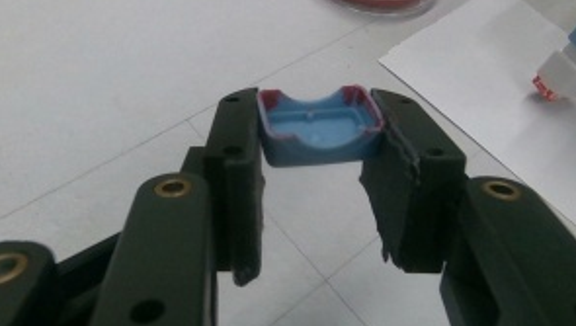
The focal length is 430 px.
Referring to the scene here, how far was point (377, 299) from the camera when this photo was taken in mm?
150

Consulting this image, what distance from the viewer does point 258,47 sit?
0.716ft

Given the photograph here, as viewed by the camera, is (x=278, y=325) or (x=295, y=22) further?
(x=295, y=22)

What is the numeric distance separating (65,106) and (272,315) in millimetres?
130

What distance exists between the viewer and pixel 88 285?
6.9 centimetres

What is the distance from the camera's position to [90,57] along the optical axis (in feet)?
0.679

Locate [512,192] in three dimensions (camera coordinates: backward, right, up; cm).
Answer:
(-7.4, 3.9, -0.5)

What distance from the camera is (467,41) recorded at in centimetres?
23.1

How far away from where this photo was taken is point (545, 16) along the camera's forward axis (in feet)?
0.815

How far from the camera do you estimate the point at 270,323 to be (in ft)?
0.468

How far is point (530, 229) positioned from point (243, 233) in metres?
0.048

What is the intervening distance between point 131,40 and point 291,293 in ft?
0.497

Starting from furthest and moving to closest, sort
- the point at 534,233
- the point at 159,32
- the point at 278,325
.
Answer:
1. the point at 159,32
2. the point at 278,325
3. the point at 534,233

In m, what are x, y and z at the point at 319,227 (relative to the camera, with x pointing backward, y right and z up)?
(-0.164, 0.012, -0.025)

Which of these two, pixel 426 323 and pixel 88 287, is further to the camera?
pixel 426 323

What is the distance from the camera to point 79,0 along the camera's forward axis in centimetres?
23.1

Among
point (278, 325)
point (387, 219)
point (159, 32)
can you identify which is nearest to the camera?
point (387, 219)

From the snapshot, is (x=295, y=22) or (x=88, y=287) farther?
(x=295, y=22)

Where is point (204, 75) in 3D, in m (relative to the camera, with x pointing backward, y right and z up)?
(-0.205, -0.041, 0.042)

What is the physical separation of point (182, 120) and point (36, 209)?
68mm

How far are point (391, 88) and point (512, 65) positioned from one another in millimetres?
70

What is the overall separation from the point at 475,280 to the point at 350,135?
3.5cm

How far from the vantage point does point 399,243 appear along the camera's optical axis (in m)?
0.083
